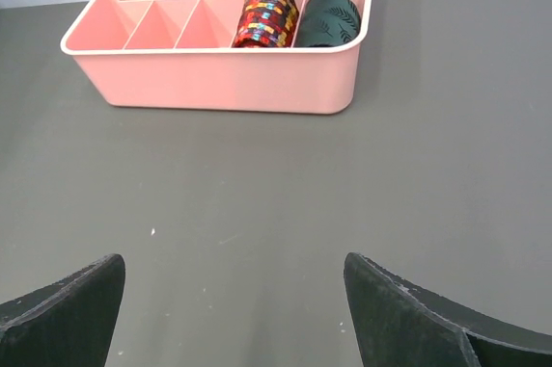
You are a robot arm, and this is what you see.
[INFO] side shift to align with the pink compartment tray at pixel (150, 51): Left by 3.3 inches.
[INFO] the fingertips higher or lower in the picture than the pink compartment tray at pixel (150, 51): Lower.
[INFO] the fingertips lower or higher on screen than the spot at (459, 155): Lower.
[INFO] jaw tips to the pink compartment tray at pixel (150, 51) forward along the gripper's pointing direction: 10.3 inches.
